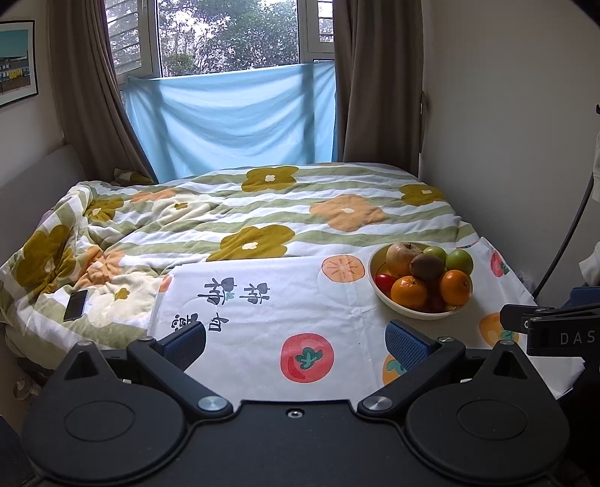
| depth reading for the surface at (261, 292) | 49.4 cm |
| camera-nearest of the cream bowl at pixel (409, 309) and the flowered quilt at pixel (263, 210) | the cream bowl |
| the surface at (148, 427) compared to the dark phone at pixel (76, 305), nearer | the surface at (148, 427) |
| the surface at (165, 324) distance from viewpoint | 43.3 cm |
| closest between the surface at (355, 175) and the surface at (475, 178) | the surface at (475, 178) |
